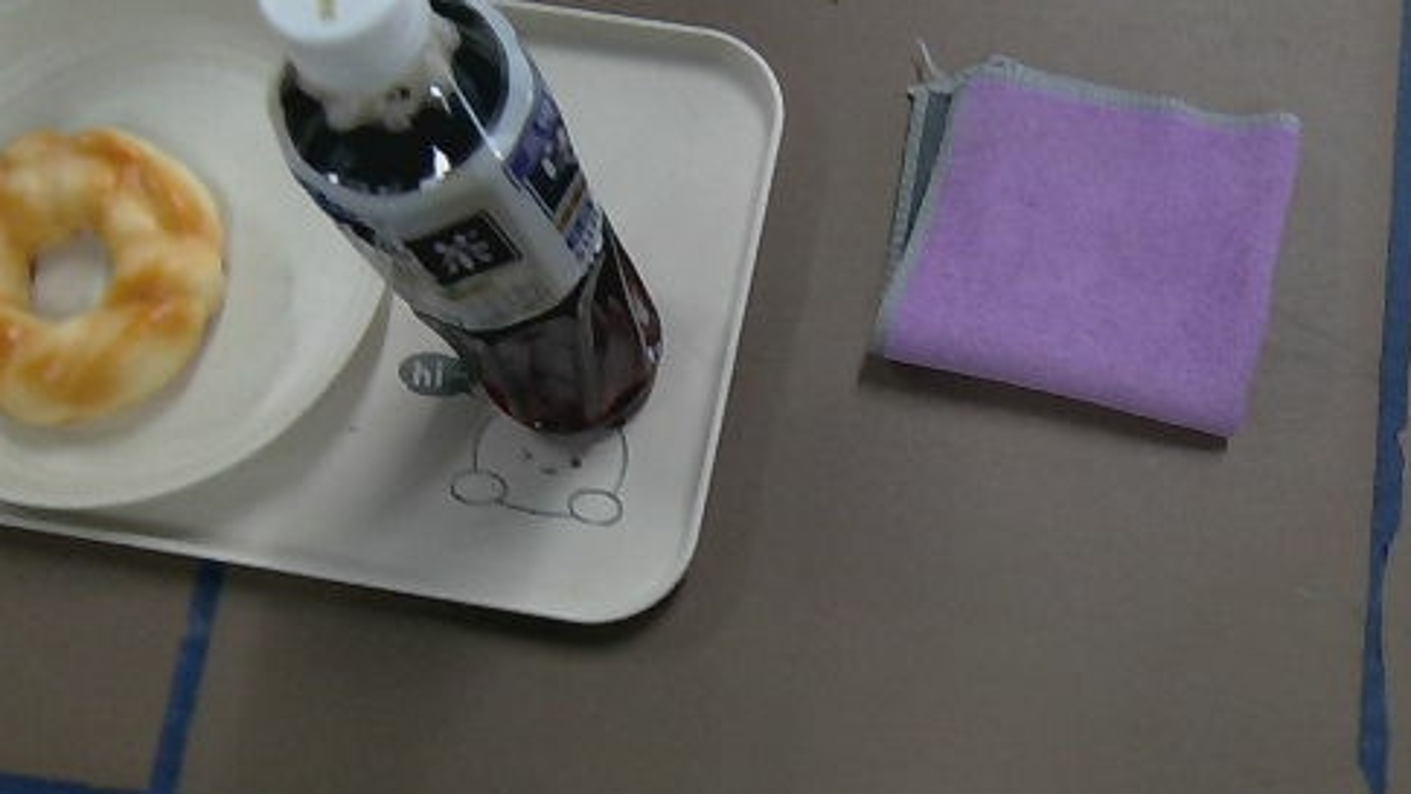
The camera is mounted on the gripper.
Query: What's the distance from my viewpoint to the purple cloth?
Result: 47 cm.
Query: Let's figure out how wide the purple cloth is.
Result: 13 cm.
